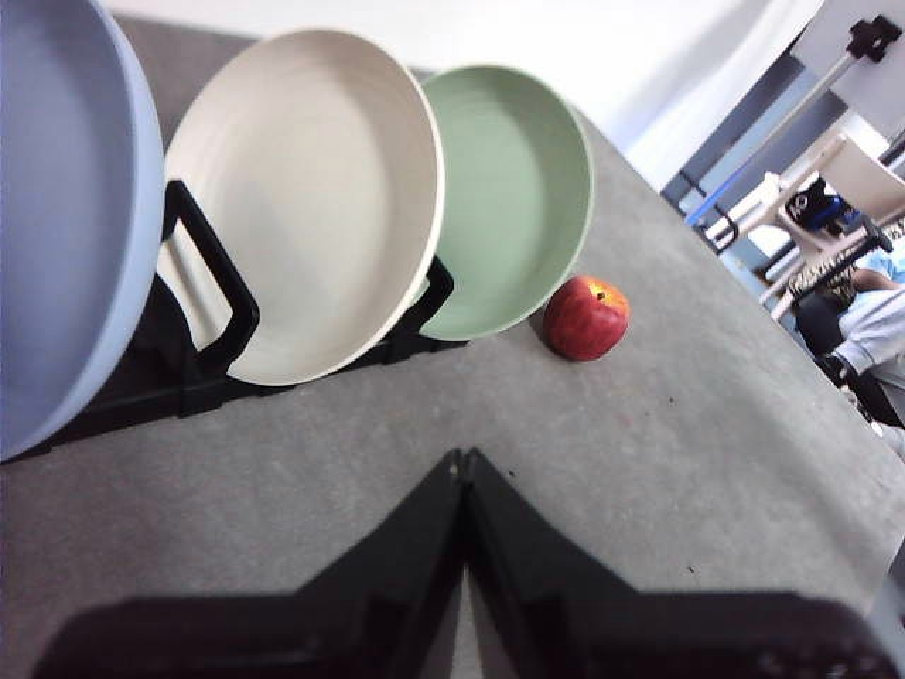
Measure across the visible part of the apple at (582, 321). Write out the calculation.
True size ≈ 7.9 cm
Edge pixels: (552, 352), (615, 289)
Size in pixels = sqrt((615 - 552)^2 + (352 - 289)^2) = 89 px
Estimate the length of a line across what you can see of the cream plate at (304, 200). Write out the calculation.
True size ≈ 19.8 cm
Edge pixels: (289, 384), (317, 30)
Size in pixels = sqrt((317 - 289)^2 + (384 - 30)^2) = 355 px
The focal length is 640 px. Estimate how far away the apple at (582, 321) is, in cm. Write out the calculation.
Depth = focal length * true size / size in pixels = 640 * 7.9 / 89 = 56.8 cm
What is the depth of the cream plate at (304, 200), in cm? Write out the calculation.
Depth = focal length * true size / size in pixels = 640 * 19.8 / 355 = 35.7 cm
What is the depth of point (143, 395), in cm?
33.9
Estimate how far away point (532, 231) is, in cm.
44.8
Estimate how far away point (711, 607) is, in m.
0.056
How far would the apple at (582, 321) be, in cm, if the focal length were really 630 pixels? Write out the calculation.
Depth = focal length * true size / size in pixels = 630 * 7.9 / 89 = 55.9 cm
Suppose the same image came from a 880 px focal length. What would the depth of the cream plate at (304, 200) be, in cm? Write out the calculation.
Depth = focal length * true size / size in pixels = 880 * 19.8 / 355 = 49.1 cm
